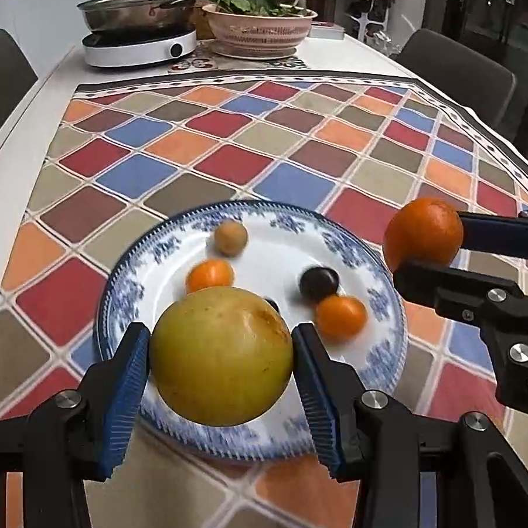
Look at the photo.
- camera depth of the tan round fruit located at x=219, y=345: 10.3 cm.
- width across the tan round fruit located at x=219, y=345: 4.6 cm.
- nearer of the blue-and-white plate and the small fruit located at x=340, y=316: The small fruit.
